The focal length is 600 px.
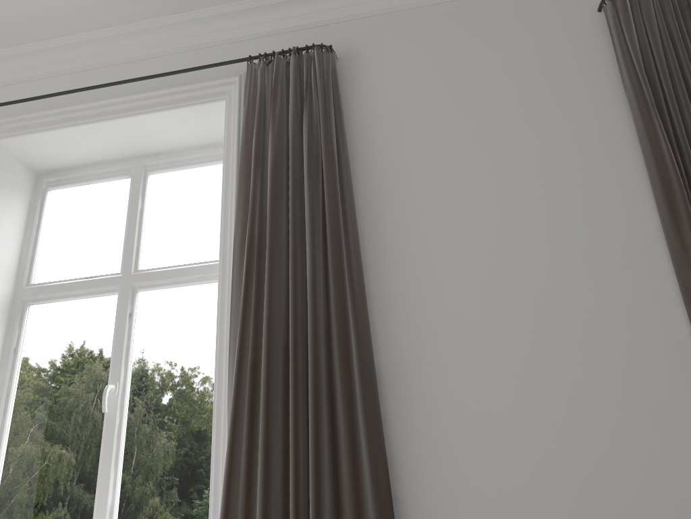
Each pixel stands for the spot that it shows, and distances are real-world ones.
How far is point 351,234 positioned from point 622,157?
3.21ft

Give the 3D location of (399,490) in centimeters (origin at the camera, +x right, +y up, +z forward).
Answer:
(16, -69, 179)

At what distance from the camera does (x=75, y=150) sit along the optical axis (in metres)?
2.85

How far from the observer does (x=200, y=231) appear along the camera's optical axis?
2.72m

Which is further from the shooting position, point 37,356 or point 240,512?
point 37,356

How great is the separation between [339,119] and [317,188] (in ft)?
1.12

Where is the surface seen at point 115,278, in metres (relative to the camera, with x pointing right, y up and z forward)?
(-1.03, -0.09, 2.67)

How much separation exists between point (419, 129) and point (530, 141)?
41cm

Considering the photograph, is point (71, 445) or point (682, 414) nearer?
point (682, 414)

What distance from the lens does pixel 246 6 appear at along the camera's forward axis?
2.62 meters

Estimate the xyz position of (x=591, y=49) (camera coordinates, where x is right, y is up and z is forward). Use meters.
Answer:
(0.93, 0.80, 2.27)

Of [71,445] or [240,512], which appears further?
[71,445]

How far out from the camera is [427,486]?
70.2 inches

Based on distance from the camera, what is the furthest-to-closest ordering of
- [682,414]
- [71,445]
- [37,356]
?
[37,356] > [71,445] > [682,414]

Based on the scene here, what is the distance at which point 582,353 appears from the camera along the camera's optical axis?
72.7 inches

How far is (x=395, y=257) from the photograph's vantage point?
2095 mm

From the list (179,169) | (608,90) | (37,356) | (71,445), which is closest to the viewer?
(608,90)

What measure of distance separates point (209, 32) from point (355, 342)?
1614 millimetres

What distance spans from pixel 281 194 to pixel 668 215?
1.29 metres

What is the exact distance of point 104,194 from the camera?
9.56 ft

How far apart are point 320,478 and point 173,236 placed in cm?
147

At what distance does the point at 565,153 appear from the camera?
212cm

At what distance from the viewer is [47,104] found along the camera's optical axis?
2.73 metres
